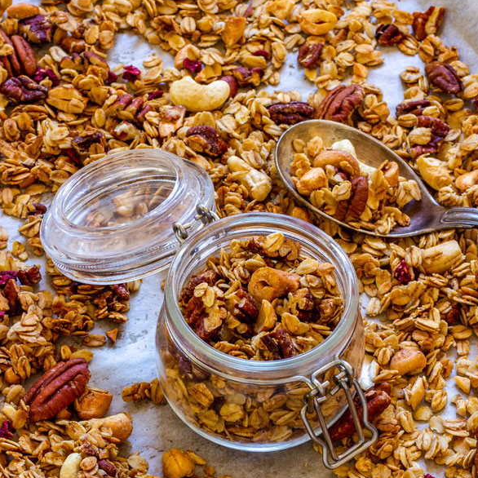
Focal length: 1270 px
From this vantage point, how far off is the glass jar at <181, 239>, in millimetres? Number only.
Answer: 496
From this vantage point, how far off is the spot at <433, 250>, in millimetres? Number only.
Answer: 525
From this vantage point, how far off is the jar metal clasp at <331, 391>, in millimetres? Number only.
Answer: 464
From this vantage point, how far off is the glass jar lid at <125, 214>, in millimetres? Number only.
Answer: 519
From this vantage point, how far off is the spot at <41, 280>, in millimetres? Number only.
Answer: 529
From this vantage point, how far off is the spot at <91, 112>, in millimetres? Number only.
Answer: 566
